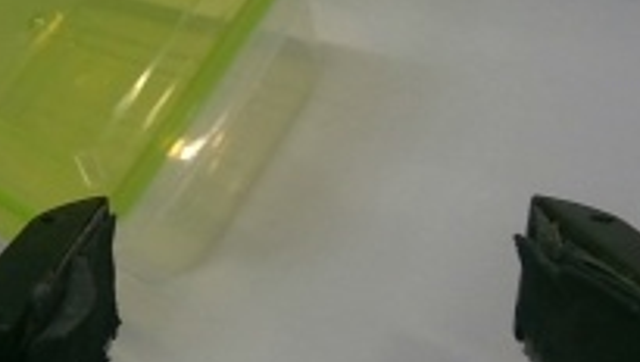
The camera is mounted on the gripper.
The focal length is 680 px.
**Question:** Range to the spot at 179,235 in millimetres? Answer in a sentence.
**Answer:** In camera coordinates, the spot at 179,235 has a depth of 195 mm.

**Question:** what is distance of the spot at 485,45 to the camera
I need it in millimetres. Answer in a sentence.
**Answer:** Seen from the camera, the spot at 485,45 lies at a depth of 192 mm.

**Question:** Quick one: depth of the spot at 572,120 in millimetres? Answer in a sentence.
**Answer:** From where the picture was taken, the spot at 572,120 is about 172 mm away.

**Question:** depth of the spot at 220,26
I need it in millimetres. Answer in a sentence.
**Answer:** In camera coordinates, the spot at 220,26 has a depth of 171 mm.

**Question:** What is the depth value of the spot at 263,88 in millimetres? Answer in a sentence.
**Answer:** From the look of it, the spot at 263,88 is 211 mm from the camera.

**Question:** From the camera, how far is the spot at 266,126 in millimetres? Answer in a sentence.
**Answer:** The distance from the camera to the spot at 266,126 is 204 mm.

**Question:** Any idea how far the spot at 485,45 is from the spot at 572,120 in millimetres? Answer in a sentence.
**Answer:** Taking depth into account, the spot at 485,45 and the spot at 572,120 are 34 mm apart.

**Question:** Need depth of the spot at 329,213 from the camera. I need it in millimetres. Answer in a sentence.
**Answer:** From the lens, the spot at 329,213 is about 182 mm away.

